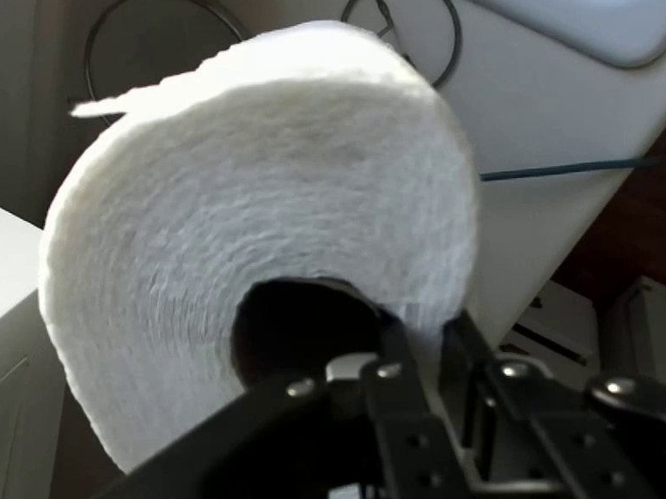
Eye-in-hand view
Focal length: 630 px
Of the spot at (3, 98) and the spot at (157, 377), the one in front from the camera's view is the spot at (157, 377).
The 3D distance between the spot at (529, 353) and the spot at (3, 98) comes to 111.0 cm.
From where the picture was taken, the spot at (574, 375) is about 137.0 cm away.
